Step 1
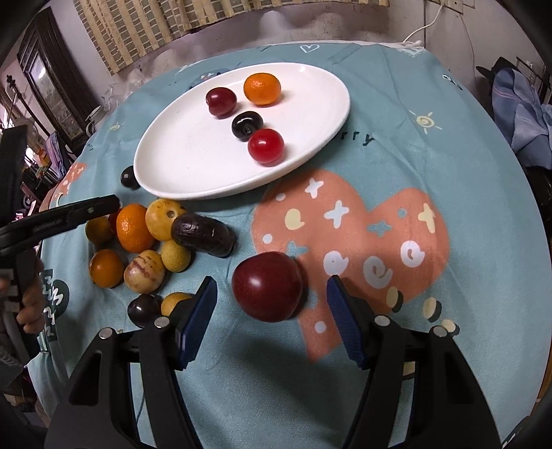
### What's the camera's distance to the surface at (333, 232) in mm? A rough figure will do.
144

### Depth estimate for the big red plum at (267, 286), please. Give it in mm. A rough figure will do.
108

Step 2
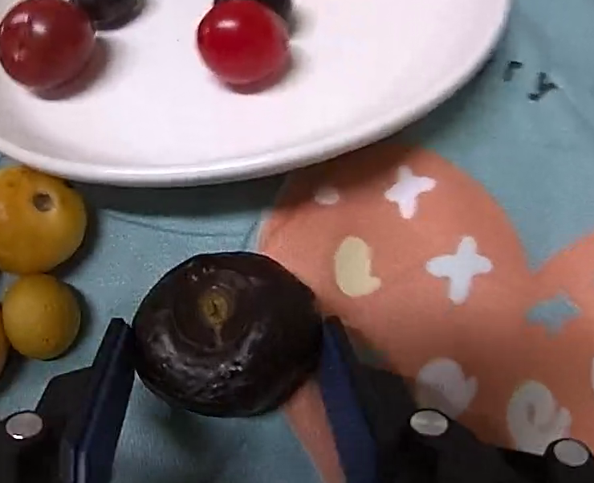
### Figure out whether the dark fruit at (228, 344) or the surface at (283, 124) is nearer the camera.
dark fruit at (228, 344)

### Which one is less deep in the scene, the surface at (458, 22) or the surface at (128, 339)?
surface at (128, 339)

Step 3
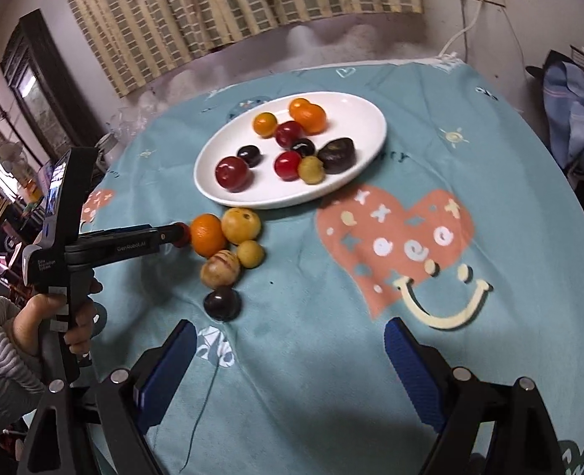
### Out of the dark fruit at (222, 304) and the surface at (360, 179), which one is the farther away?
surface at (360, 179)

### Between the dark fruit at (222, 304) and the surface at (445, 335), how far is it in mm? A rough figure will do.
179

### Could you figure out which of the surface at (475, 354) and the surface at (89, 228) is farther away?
surface at (89, 228)

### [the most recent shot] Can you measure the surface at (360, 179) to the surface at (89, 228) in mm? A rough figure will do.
504

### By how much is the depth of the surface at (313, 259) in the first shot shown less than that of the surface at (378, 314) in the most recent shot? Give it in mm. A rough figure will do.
42

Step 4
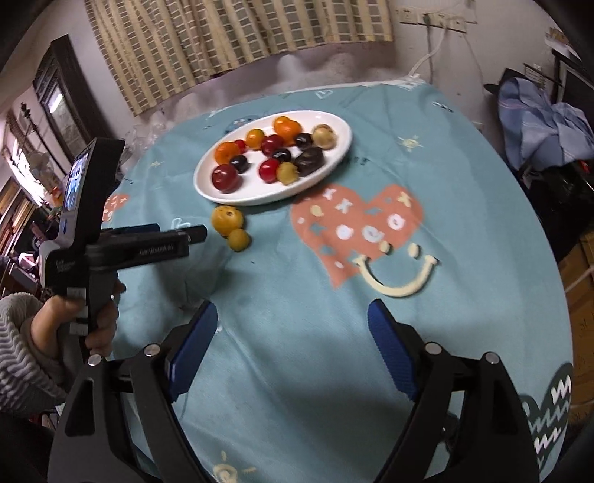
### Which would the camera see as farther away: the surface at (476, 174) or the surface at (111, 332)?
surface at (476, 174)

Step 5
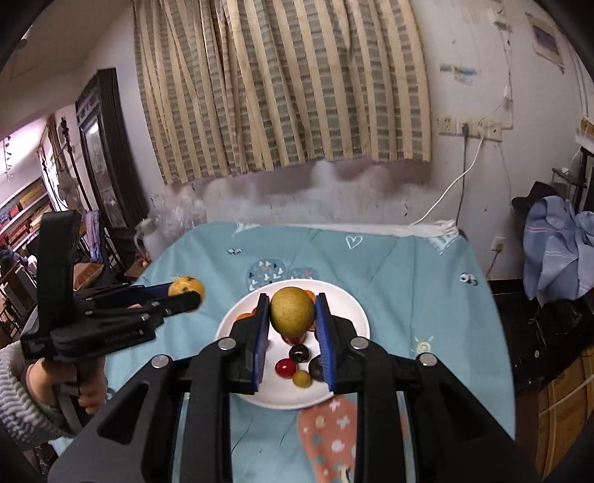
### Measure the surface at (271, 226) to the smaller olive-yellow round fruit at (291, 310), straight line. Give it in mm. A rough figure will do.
606

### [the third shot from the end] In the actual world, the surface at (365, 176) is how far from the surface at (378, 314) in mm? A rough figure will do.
154

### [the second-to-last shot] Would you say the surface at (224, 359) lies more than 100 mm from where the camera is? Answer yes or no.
Yes

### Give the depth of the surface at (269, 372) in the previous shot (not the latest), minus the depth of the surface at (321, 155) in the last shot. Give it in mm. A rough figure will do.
-792

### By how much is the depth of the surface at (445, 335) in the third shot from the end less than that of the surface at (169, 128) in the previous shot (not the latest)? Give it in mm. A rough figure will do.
1015

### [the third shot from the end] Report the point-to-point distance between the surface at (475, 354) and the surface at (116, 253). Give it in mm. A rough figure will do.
284

